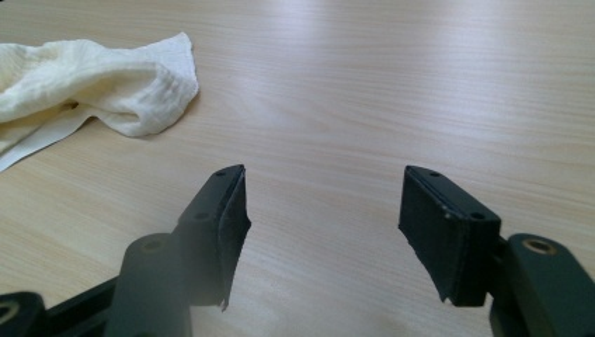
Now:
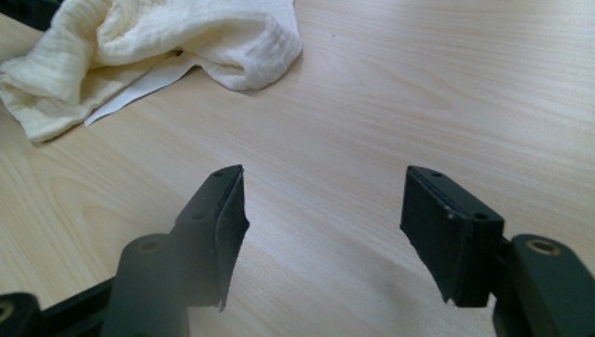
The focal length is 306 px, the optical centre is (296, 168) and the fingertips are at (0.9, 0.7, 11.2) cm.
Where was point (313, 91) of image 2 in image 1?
[210, 129]
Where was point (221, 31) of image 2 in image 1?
[113, 81]
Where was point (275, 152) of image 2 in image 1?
[173, 191]
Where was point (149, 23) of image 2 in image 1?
[33, 78]
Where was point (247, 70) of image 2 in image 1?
[142, 117]
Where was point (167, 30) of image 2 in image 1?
[53, 84]
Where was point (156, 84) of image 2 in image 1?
[48, 139]
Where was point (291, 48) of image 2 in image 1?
[185, 92]
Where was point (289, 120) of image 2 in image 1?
[186, 159]
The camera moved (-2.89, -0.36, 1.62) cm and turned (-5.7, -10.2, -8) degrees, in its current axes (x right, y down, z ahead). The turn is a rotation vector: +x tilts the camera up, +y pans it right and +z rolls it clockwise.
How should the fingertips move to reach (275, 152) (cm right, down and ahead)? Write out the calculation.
Match in image 1: (173, 191)
Lens distortion: small
Without the rotation = (173, 191) rotated by (5.7, 10.2, 8) degrees = (233, 147)
Parallax in x = 233 − 275 = -42 px
Pixels from centre = 233 − 296 = -63 px
Depth = (focal length × move right − pixels from centre × move ahead) / parallax = (306 × (-2.89) − (-63) × 1.62) / (-42) = (-884.34 − (-102.06)) / (-42) = -782.28 / (-42) = 18.6 cm
Right of the camera = (x − centre x) × depth / focal length = (275 − 296) × 18.6 / 306 = -1.3 cm
Down from the camera = (y − centre y) × depth / focal length = (152 − 168) × 18.6 / 306 = -1.0 cm
Offset = (right, down, depth) − fingertips = (-1.3, -1.0, 18.6) − (0.9, 0.7, 11.2) = (-2.2, -1.7, 7.4) cm
Would closing now pinch that exact spot? no
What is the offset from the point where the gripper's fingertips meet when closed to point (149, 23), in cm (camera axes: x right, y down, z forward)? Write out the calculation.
Match in image 1: (33, 78)
Lens distortion: small
Without the rotation = (33, 78) rotated by (5.7, 10.2, 8) degrees = (123, 27)
Parallax in x = 123 − 149 = -26 px
Pixels from centre = 123 − 296 = -173 px
Depth = (focal length × move right − pixels from centre × move ahead) / parallax = (306 × (-2.89) − (-173) × 1.62) / (-26) = (-884.34 − (-280.26)) / (-26) = -604.08 / (-26) = 23.2 cm
Right of the camera ≈ -11.3 cm
Down from the camera ≈ -11.1 cm
Offset = (right, down, depth) − fingertips = (-11.3, -11.1, 23.2) − (0.9, 0.7, 11.2) = (-12.2, -11.8, 12.0) cm
Would closing now pinch that exact spot? no
